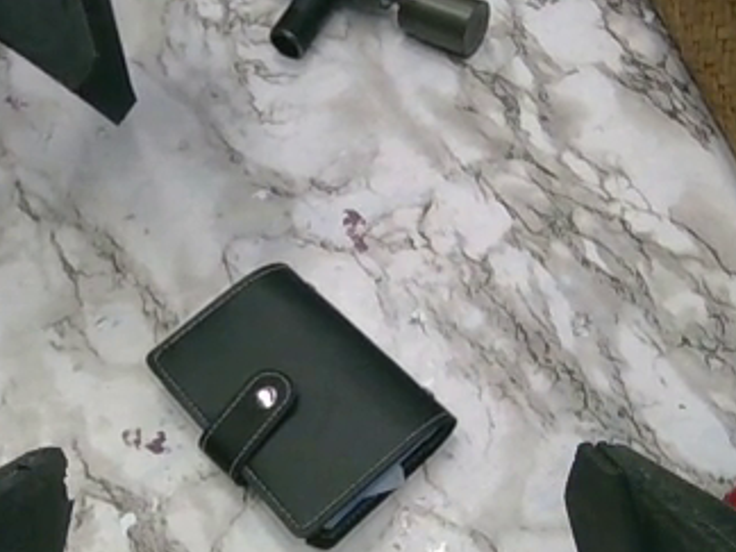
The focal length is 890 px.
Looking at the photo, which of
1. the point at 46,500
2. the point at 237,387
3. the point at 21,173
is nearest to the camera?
the point at 46,500

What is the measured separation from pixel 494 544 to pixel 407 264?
13.2 centimetres

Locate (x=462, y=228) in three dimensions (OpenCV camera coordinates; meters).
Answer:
(0.043, -0.021, 0.411)

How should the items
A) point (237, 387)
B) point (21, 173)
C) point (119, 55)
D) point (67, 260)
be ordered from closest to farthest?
1. point (237, 387)
2. point (119, 55)
3. point (67, 260)
4. point (21, 173)

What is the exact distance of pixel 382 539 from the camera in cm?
33.3

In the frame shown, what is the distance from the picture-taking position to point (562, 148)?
0.43 meters

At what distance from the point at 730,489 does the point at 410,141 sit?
0.22 metres

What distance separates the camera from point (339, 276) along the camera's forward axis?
401 mm

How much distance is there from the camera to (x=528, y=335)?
0.38 metres

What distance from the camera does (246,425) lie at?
336 millimetres

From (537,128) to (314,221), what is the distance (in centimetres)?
11.9

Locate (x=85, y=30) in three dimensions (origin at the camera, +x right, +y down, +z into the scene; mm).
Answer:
(-93, -80, 298)

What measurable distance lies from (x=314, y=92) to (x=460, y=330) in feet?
0.52

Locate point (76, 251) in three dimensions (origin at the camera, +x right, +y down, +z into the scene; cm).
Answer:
(-13.7, -1.1, 42.0)

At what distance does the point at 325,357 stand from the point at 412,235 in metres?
0.08

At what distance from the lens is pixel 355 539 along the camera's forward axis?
334 mm

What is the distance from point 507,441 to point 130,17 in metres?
0.32

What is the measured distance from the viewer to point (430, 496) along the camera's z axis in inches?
13.42

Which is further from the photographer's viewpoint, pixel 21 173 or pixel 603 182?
pixel 21 173

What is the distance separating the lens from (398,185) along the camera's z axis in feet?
1.40

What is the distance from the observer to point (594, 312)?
0.38 metres

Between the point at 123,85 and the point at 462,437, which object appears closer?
the point at 462,437
